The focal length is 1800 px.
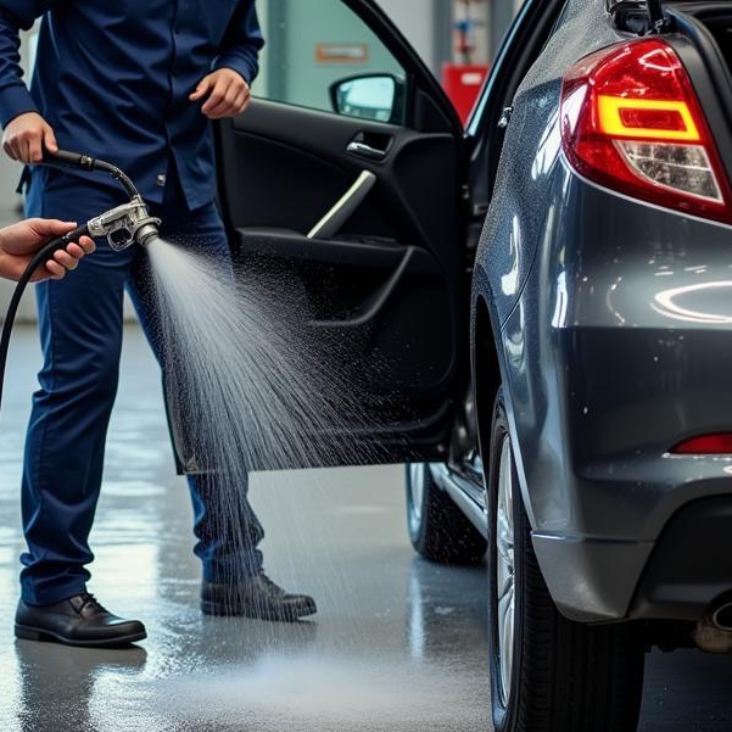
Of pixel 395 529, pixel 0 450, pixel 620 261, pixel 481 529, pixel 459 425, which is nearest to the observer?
pixel 620 261

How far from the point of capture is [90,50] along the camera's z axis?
4128mm

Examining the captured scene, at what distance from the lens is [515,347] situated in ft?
8.83

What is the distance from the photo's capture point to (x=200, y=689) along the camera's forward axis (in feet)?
11.6

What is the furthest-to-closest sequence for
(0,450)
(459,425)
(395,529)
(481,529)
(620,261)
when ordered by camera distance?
(0,450), (395,529), (459,425), (481,529), (620,261)

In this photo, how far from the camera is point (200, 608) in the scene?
4.32 meters

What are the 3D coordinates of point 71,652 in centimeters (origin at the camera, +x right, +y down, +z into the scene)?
(-63, 62, 388)

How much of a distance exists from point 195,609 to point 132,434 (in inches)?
134

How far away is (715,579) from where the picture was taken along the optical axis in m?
2.40

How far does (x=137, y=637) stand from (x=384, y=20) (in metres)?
1.60

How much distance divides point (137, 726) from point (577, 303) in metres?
1.29

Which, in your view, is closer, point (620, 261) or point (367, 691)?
point (620, 261)

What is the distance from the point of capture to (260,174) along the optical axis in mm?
4408

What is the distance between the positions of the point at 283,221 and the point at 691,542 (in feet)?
7.26

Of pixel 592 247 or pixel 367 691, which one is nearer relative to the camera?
pixel 592 247

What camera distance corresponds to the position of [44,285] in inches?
157

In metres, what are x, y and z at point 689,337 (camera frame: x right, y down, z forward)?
(0.42, -0.04, 2.35)

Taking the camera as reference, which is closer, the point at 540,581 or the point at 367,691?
the point at 540,581

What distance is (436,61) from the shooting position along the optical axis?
14807 mm

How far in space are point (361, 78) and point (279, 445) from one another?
1000mm

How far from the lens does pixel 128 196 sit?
157 inches

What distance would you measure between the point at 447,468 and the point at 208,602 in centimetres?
65

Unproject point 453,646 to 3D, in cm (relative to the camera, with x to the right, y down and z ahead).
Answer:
(19, 61, 396)
